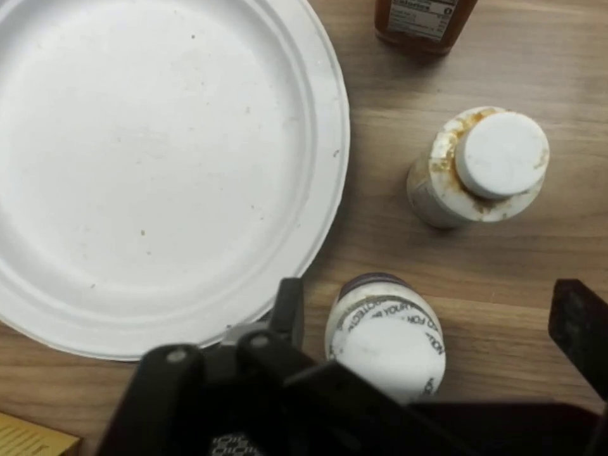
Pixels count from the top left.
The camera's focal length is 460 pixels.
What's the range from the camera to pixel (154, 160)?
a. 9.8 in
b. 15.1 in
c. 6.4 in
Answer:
a. 9.8 in
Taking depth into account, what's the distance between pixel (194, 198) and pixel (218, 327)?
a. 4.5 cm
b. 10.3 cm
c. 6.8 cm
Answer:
c. 6.8 cm
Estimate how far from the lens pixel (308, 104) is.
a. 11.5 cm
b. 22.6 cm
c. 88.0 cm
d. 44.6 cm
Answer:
b. 22.6 cm
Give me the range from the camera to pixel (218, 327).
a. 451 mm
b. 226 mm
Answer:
b. 226 mm
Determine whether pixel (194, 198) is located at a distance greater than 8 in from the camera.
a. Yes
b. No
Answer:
a. Yes
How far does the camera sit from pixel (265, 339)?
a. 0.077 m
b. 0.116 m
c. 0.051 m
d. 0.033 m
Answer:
b. 0.116 m
